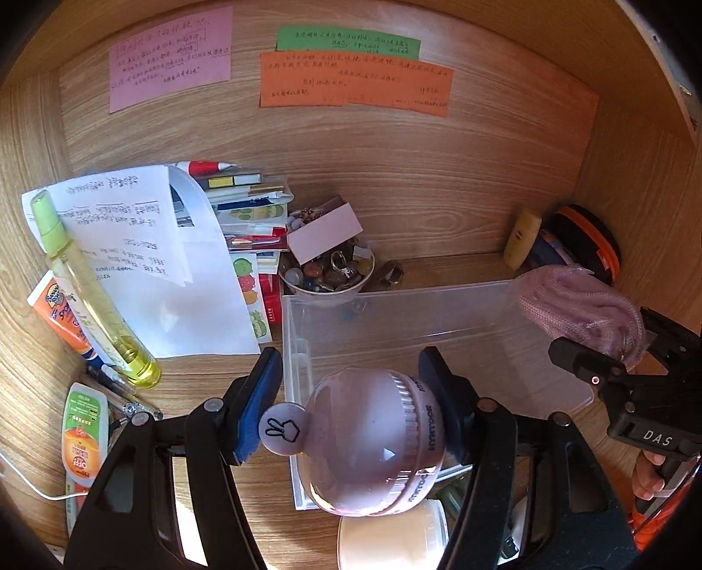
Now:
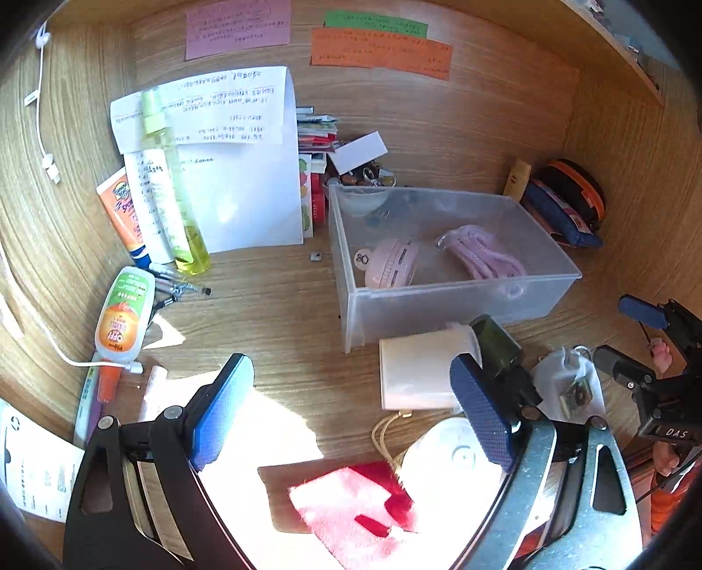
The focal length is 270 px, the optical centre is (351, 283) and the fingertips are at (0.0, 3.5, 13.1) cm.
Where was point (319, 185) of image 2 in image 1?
[273, 284]
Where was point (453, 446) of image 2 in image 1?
out of view
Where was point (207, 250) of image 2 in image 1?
[156, 358]
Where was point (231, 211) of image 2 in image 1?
[171, 321]
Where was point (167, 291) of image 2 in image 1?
[121, 409]
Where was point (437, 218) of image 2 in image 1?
[422, 314]
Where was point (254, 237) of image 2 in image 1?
[204, 346]
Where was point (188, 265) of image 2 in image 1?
[135, 382]
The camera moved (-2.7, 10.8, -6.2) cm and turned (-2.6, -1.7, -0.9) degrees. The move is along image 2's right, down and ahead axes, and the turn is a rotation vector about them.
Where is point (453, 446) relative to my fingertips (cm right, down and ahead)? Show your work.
In image 1: out of view, so can't triangulate
Depth by eye ≈ 14.0 cm
Right of the camera ≈ 6.4 cm
Down from the camera ≈ 10.4 cm
Offset = (right, down, depth) − fingertips = (6.4, 10.4, 14.0) − (0.0, 3.5, 13.1) = (6.4, 6.9, 0.9) cm
If I closed now, would that point be between the fingertips? no
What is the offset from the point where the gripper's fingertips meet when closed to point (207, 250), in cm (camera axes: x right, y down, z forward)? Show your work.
In image 1: (156, 358)
Lens distortion: too large to triangulate
Depth by eye ≈ 29.1 cm
Right of the camera ≈ -17.3 cm
Down from the camera ≈ -4.1 cm
Offset = (right, down, depth) − fingertips = (-17.3, -4.1, 29.1) − (0.0, 3.5, 13.1) = (-17.3, -7.6, 16.0) cm
If I closed now, would that point be between the fingertips? no
